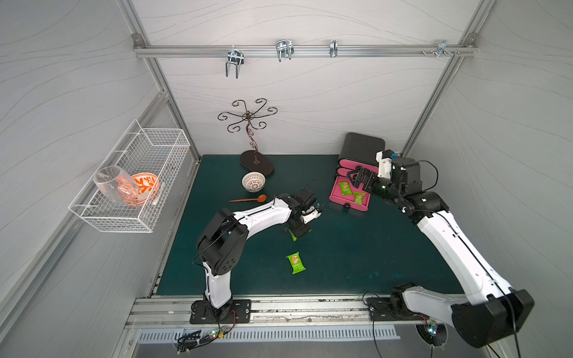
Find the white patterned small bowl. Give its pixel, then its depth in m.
(253, 182), 1.104 m
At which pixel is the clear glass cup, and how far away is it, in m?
(122, 190), 0.559 m
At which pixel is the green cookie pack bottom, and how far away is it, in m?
(295, 260), 0.856 m
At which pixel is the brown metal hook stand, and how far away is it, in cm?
(256, 161), 119.1 cm
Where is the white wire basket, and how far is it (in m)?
(129, 192), 0.558 m
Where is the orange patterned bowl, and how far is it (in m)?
(148, 185), 0.686 m
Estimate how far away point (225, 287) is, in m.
0.61
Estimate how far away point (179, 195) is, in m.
1.12
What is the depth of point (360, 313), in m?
0.76
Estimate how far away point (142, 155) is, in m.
0.78
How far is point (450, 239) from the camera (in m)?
0.46
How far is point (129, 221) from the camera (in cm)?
56.4
